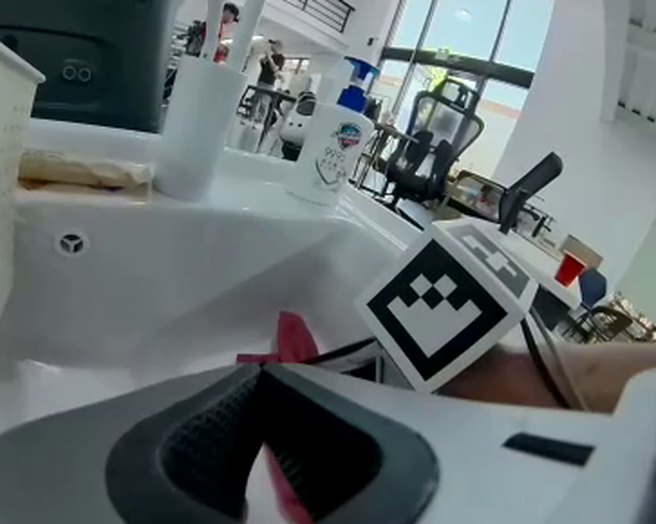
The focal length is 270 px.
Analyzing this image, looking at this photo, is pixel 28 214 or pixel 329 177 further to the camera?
pixel 329 177

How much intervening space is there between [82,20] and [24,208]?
36.9 centimetres

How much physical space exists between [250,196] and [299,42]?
634.0cm

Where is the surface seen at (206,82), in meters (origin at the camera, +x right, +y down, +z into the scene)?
(-0.079, -0.125, 0.151)

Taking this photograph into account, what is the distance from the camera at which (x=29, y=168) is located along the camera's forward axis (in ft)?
0.353

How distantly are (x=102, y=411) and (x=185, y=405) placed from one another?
2.4cm

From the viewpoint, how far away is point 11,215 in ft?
0.300

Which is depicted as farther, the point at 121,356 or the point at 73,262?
the point at 121,356

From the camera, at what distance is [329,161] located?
11.58 inches

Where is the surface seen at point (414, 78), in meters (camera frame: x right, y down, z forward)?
(1.824, -3.381, 4.598)

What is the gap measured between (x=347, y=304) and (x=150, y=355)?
0.714 feet

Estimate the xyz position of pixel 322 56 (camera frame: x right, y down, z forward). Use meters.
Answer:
(0.107, -4.488, 5.107)

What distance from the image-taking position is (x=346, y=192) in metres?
0.383

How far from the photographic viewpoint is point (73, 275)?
146mm

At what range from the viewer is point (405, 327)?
14.7cm

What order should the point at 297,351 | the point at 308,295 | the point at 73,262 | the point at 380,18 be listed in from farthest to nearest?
the point at 380,18
the point at 308,295
the point at 297,351
the point at 73,262

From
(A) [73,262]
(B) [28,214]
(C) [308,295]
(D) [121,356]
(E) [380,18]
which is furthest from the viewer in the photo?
(E) [380,18]

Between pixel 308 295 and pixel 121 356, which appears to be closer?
pixel 121 356

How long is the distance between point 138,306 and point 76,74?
0.393m

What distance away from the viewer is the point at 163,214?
17.9 centimetres

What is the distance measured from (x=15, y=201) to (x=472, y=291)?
27.2 centimetres

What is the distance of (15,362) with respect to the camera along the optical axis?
123mm

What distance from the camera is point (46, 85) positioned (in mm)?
212
